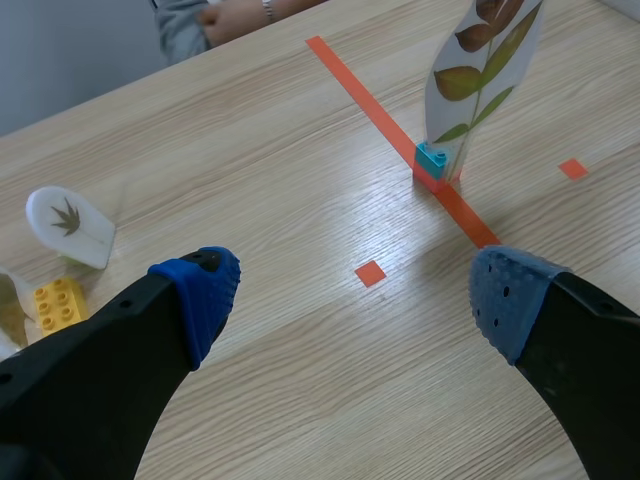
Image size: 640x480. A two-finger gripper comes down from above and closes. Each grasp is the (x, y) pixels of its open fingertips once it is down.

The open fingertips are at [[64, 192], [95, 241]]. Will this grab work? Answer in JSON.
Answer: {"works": false, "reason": "slips"}

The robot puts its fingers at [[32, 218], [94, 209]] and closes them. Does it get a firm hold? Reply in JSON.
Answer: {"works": true}

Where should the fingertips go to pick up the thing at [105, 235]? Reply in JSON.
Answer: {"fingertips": [[51, 263], [72, 181]]}

